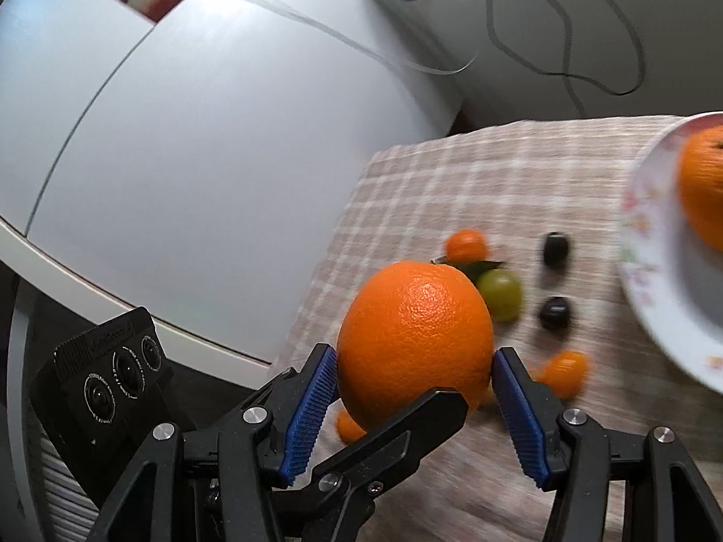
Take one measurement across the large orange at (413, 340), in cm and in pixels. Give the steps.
True size ≈ 5.9 cm
Opposite edges: (337, 355), (493, 325)
Size in pixels = √((493 - 337)² + (355 - 325)²) = 159 px
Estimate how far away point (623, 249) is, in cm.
15.3
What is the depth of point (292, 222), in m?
0.435
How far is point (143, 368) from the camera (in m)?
0.107
